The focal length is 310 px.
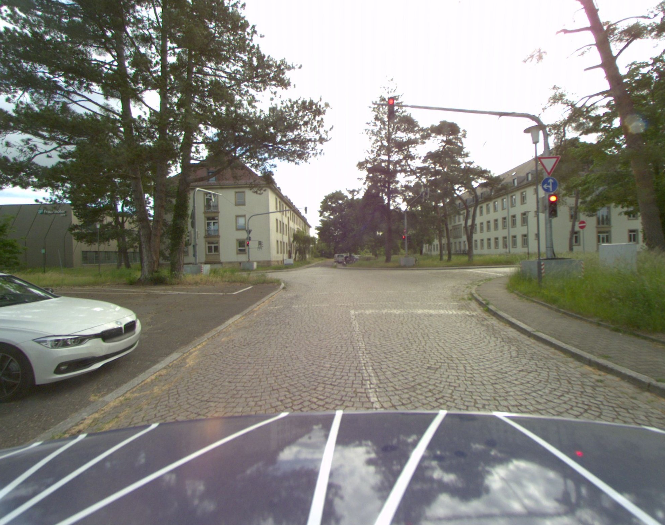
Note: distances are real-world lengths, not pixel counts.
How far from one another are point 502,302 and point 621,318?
4099 millimetres

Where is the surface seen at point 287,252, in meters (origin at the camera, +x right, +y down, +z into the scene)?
(-8.37, -1.87, 57.71)

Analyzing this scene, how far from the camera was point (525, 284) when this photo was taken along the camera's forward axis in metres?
10.7

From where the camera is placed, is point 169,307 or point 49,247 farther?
point 49,247

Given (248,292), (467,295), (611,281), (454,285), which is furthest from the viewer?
(454,285)

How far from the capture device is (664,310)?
5259 millimetres

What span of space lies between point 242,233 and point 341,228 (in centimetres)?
1558

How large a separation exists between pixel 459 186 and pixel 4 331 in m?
30.7

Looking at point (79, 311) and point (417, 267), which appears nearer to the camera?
point (79, 311)

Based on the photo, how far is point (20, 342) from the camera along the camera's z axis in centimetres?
359

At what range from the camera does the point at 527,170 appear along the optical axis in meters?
54.6

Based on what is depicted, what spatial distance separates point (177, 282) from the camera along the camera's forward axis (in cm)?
1728

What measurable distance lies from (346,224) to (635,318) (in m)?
47.5

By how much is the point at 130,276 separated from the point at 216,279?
171 inches

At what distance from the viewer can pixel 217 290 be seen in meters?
14.8

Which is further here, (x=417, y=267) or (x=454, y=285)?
(x=417, y=267)

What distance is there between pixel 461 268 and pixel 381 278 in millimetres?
13214

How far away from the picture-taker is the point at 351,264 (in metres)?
40.2

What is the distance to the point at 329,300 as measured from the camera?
1131 cm

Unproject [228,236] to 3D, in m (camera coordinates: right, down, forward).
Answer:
(-14.94, -3.74, 44.68)

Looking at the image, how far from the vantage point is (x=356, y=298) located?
1151 centimetres

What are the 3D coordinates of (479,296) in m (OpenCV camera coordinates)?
(5.34, 1.22, 10.97)

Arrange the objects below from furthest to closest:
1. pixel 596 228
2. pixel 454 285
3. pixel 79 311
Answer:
pixel 596 228
pixel 454 285
pixel 79 311
